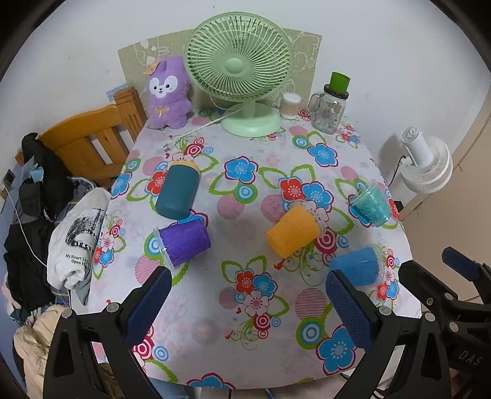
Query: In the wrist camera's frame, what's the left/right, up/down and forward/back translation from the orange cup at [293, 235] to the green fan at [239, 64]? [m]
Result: left 0.085; up 0.304; back 0.022
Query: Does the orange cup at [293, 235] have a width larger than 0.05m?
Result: Yes
